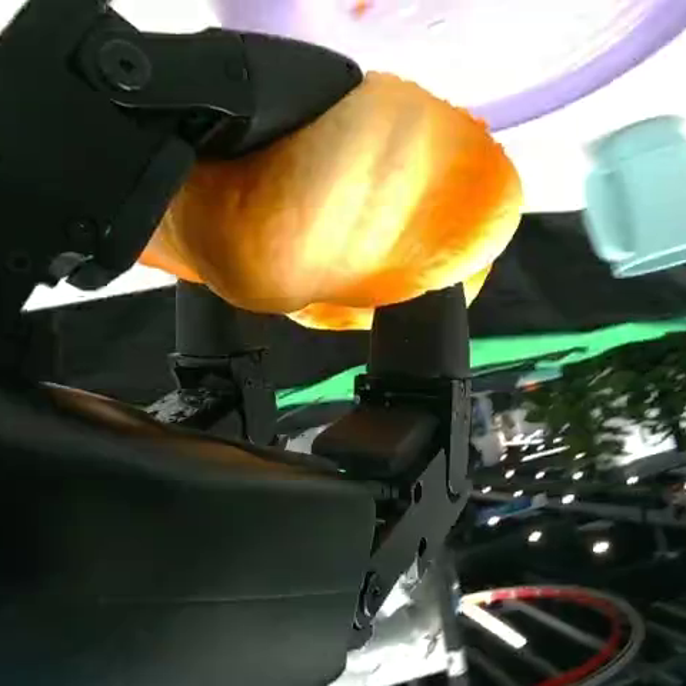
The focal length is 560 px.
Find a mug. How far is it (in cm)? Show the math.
Position in the image: (655, 193)
Opposite edges: (615, 130), (675, 266)
Size in the image = sqrt((675 - 615)**2 + (266 - 130)**2) = 149 px
Physical size ~ 11.2 cm
Depth = focal length * physical size / size in the image = 560 * 11.2 / 149 = 42.1 cm
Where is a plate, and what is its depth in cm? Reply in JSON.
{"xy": [555, 59], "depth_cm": 26.1}
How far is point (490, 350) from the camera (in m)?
1.011
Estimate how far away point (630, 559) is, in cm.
470.4
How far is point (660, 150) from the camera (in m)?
0.387
